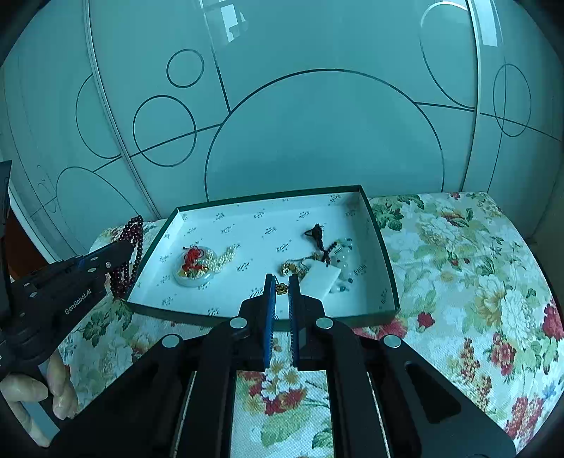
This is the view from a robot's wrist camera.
Along the camera's viewing axis, pixel <323, 298> is 22 cm out.
Looking at pixel <252, 287> and pixel <332, 114>, the camera sits closer to pixel <252, 287>.
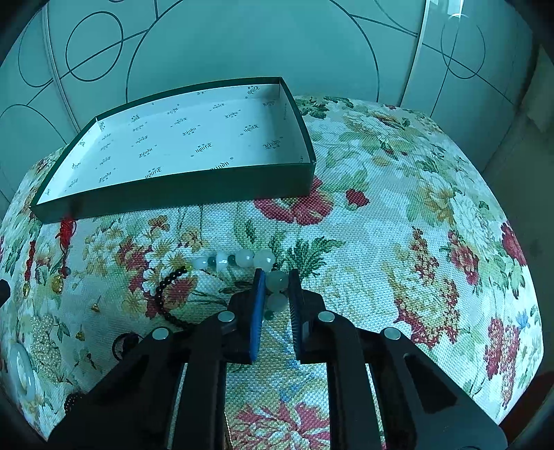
Along the camera's viewing axis, pixel <157, 273> is 13 cm out.
Looking at pixel <230, 121> and pixel <351, 231>, the camera sits closer to pixel <351, 231>.
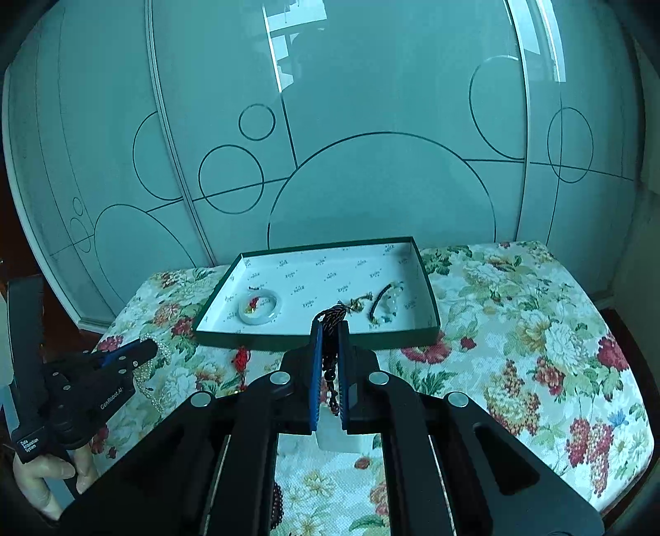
Along the camera's viewing axis, pixel <304, 214> is 49 cm out.
